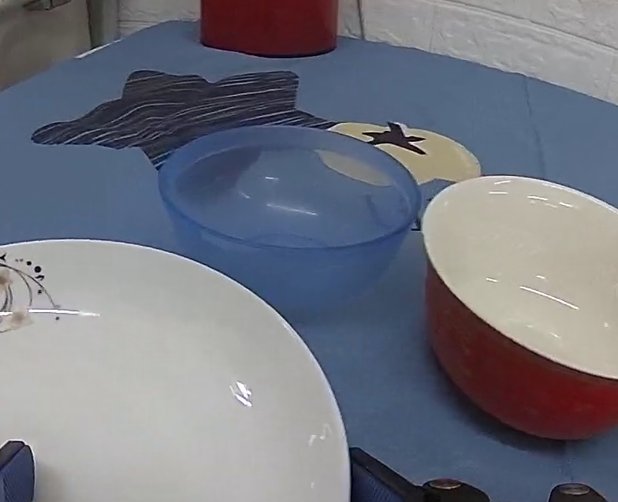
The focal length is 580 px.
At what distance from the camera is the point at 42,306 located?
16.9 cm

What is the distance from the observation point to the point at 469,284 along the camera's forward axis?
219 mm

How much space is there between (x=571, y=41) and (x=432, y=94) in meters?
0.205

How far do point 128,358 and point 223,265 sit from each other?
53 mm

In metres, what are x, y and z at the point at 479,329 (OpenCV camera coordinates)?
(0.048, 0.021, 0.158)

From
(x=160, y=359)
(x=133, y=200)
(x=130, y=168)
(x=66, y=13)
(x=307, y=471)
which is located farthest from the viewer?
(x=66, y=13)

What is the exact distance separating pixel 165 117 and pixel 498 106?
27.1 cm

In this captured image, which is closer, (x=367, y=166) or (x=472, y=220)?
(x=472, y=220)

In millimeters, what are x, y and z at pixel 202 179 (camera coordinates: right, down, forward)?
(-45, -31, 249)

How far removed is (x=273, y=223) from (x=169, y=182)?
0.069 m

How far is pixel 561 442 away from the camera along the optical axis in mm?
188

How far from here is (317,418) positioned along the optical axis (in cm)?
13.4

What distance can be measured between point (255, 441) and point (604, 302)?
0.499 ft

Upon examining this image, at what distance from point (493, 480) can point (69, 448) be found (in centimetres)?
13.0

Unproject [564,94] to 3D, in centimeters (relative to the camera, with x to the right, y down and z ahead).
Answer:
(25.8, -15.6, 53.3)

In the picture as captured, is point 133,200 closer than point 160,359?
No

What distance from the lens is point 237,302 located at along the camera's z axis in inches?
6.30

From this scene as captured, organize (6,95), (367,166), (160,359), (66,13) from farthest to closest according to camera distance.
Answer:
(66,13)
(6,95)
(367,166)
(160,359)

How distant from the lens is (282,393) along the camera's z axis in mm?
145

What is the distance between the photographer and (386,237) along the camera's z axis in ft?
0.644

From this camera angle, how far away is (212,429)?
14.6 centimetres

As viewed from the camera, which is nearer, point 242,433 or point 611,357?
point 242,433

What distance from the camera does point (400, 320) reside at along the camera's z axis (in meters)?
0.232
